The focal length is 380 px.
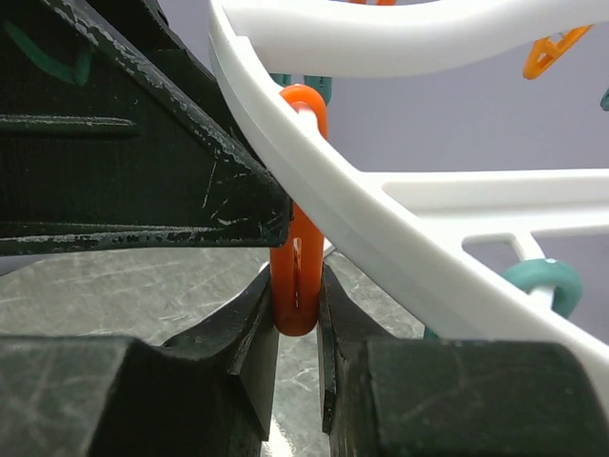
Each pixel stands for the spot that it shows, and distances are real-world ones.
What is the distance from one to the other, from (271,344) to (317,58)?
87 mm

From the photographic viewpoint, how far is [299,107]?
0.288 ft

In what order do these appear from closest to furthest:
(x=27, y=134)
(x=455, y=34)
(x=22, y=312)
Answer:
(x=27, y=134), (x=455, y=34), (x=22, y=312)

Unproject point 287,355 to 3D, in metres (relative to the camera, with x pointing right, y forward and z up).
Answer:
(-0.032, 0.498, -0.172)

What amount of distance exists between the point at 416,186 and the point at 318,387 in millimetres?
441

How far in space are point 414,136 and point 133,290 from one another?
512 millimetres

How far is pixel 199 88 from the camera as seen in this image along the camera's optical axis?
121 mm

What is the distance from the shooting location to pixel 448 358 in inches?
1.29

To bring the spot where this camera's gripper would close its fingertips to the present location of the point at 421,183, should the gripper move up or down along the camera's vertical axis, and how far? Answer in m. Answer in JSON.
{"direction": "up", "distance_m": 0.028}

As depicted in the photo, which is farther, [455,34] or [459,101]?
[459,101]

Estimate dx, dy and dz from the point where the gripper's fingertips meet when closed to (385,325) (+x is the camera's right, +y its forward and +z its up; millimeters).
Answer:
(111, 384, -122)

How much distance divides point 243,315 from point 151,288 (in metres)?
0.531

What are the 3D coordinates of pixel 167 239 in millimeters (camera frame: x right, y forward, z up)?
(-30, 79, -3)

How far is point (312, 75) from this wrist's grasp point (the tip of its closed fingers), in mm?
74

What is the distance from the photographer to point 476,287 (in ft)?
0.215

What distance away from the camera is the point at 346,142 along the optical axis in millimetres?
784

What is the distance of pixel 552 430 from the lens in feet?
0.095

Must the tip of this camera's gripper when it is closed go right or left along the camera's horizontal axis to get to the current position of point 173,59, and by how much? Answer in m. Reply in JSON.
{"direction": "left", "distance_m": 0.039}

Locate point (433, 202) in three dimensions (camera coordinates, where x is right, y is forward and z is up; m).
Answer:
(0.027, 0.083, 0.005)

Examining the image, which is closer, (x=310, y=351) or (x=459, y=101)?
(x=310, y=351)

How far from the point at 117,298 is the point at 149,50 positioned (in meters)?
0.520

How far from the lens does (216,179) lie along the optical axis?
0.253 ft

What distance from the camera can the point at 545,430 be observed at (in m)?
0.029

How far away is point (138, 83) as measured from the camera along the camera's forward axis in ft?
0.240

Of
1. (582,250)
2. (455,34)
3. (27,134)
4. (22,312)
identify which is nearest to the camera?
(27,134)

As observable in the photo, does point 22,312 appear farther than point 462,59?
Yes

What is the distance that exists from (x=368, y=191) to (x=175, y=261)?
0.586 meters
